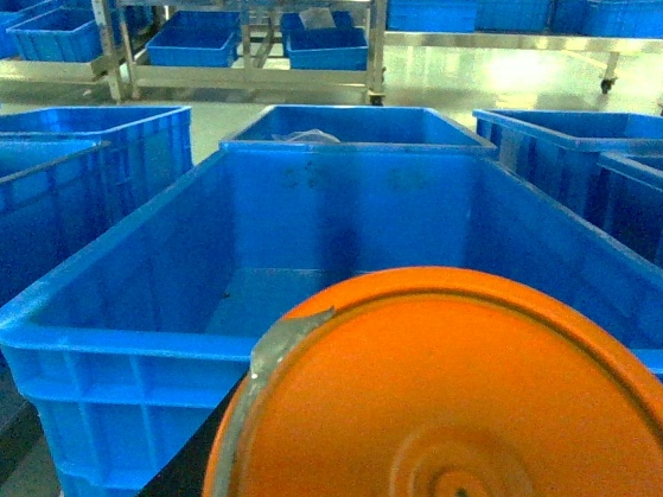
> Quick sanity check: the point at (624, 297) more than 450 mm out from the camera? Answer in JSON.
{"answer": false}
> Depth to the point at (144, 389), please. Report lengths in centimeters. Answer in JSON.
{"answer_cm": 18.8}
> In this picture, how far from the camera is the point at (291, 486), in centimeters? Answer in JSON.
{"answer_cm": 7.3}
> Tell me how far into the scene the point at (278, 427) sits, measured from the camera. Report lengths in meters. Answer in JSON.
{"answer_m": 0.079}
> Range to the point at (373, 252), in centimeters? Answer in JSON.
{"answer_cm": 60.4}
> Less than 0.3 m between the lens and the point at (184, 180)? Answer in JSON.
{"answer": false}
